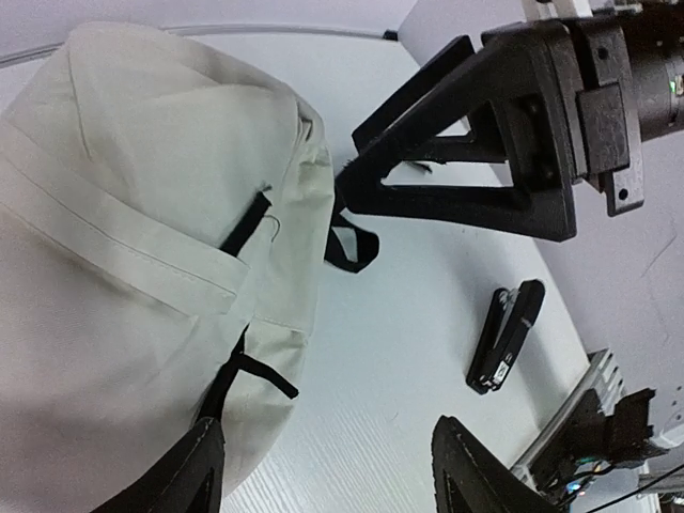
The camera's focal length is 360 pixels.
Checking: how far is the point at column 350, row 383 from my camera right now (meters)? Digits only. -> 0.33
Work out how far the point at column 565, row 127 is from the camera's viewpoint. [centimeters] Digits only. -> 8
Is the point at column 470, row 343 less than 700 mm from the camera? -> Yes
